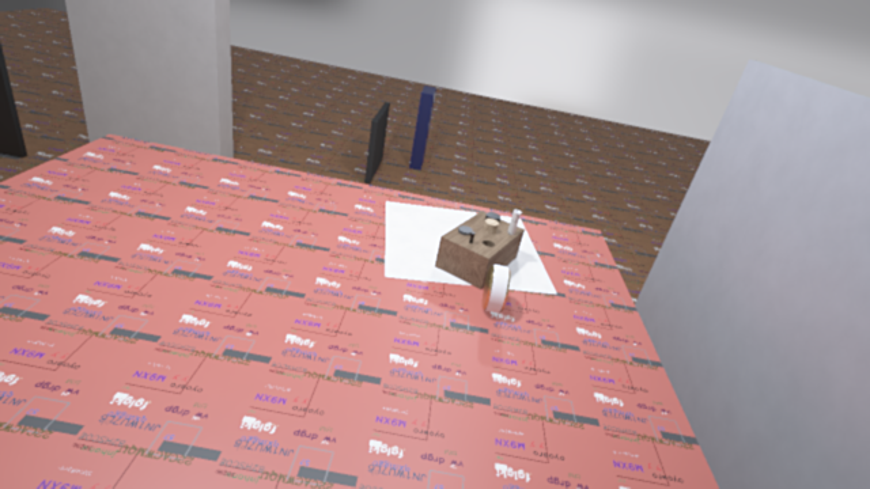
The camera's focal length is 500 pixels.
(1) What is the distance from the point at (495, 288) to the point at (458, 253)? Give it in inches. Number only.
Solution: 5.3
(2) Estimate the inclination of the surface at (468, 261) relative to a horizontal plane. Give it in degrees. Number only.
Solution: 90
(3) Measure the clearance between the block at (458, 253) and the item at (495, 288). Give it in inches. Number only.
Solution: 0.4
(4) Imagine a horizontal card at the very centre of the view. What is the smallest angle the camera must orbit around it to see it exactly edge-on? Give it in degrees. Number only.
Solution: 29
